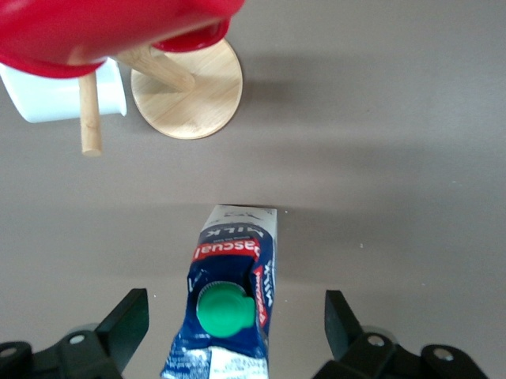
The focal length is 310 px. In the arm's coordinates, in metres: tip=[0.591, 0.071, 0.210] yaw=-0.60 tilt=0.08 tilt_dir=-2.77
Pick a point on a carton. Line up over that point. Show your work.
Carton: at (234, 299)
Going straight down, the gripper lands at: (240, 288)
Offset right in the image ≈ -0.003 m
Offset up in the image ≈ -0.006 m
Image right, in the arm's axes = (cos(yaw), sin(yaw)) = (cos(-0.60), sin(-0.60)) = (0.825, -0.565)
Image up, in the arm's axes = (-sin(yaw), cos(yaw)) = (0.565, 0.825)
Move = offset right * image right + offset up * image up = -0.003 * (0.825, -0.565) + (-0.006) * (0.565, 0.825) = (-0.006, -0.003) m
Goal = tip + move = (0.591, 0.071) + (-0.006, -0.003) = (0.585, 0.068) m
Distance to move = sqrt((-0.006)^2 + (-0.003)^2) = 0.007 m
Lined up already (within 0.02 m)? 0.007 < 0.02, so yes
